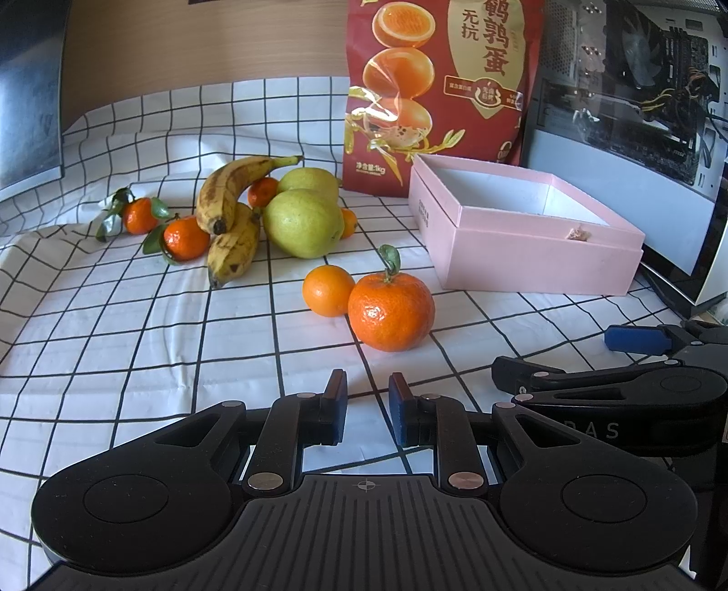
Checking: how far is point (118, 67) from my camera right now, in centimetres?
Estimated at 30.4 centimetres.
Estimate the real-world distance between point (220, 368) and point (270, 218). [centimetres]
roughly 13.2 centimetres
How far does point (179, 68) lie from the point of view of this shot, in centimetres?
It's 34.2 centimetres away.
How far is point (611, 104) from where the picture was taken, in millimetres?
It's about 309 millimetres away.
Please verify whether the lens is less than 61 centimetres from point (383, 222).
yes
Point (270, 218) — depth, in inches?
Roughly 10.2 inches.
